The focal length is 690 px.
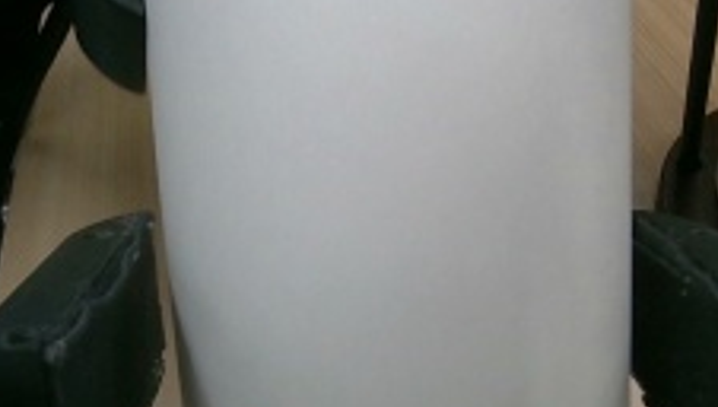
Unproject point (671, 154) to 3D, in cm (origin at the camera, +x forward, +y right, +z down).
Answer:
(25.7, 11.4, -1.8)

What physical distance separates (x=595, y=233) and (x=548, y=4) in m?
0.026

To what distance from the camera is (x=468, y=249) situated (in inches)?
2.87

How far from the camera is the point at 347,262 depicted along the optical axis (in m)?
0.073

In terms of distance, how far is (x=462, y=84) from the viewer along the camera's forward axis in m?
0.070

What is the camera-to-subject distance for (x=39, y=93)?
1.266 ft

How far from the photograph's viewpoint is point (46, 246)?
30.2cm

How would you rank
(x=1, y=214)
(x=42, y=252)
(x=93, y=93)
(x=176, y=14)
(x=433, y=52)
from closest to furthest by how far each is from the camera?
(x=433, y=52)
(x=176, y=14)
(x=42, y=252)
(x=1, y=214)
(x=93, y=93)

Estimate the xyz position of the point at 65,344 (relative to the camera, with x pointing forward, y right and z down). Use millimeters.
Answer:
(66, -29, 14)

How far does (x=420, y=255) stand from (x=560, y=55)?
2.5cm

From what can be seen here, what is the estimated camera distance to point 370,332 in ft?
0.242

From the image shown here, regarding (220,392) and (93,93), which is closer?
(220,392)

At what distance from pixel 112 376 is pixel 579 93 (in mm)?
61

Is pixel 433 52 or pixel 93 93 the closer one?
pixel 433 52

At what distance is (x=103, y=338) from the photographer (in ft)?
0.247

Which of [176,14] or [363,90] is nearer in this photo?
[363,90]

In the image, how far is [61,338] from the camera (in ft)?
0.218

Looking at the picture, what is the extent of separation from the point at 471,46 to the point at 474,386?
36 mm

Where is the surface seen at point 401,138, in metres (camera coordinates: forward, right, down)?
(0.071, 0.004, -0.007)

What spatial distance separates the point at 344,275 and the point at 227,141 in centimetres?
2.2

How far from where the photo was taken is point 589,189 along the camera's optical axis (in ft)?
0.253

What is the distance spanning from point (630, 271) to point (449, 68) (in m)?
0.036

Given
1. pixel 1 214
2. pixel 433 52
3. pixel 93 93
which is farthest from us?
pixel 93 93
